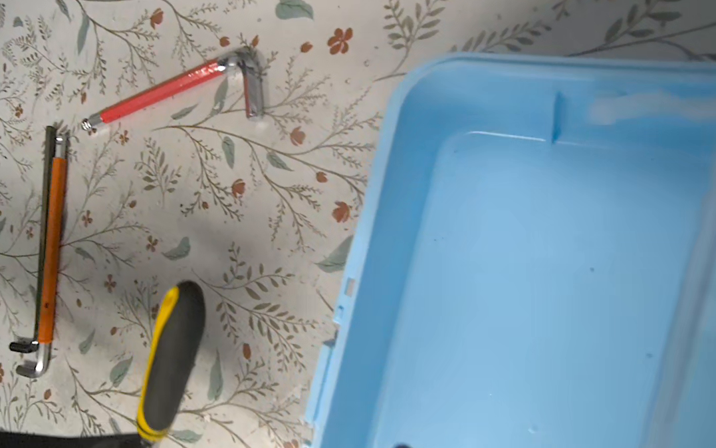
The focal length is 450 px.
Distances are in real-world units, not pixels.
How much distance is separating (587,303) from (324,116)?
163 mm

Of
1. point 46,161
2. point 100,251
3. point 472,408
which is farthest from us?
point 46,161

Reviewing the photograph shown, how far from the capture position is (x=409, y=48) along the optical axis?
26.8 cm

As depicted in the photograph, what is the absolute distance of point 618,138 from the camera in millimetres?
223

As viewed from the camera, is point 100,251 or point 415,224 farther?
point 100,251

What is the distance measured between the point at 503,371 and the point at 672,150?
0.11 m

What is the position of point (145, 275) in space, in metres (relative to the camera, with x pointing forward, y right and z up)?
(0.319, -0.165, -0.038)

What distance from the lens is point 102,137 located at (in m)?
0.35

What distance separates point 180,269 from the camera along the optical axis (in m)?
0.31

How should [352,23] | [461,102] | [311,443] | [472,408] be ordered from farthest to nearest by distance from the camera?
[352,23] → [472,408] → [461,102] → [311,443]

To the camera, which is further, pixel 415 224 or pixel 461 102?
pixel 415 224

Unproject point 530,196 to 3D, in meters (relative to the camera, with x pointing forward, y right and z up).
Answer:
(0.239, 0.078, 0.013)

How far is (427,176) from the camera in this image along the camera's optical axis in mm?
242

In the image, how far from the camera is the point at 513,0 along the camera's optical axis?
9.92 inches

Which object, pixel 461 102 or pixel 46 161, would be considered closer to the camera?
pixel 461 102

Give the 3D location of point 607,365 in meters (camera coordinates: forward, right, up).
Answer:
(0.224, 0.102, -0.056)

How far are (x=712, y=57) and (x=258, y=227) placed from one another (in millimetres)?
229

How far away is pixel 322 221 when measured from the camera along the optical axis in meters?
0.28

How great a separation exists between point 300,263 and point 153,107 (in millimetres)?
178

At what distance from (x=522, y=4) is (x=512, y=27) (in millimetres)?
11

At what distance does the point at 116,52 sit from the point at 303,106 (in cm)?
19.9

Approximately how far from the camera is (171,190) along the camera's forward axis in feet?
1.04

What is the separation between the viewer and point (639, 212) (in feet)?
0.74
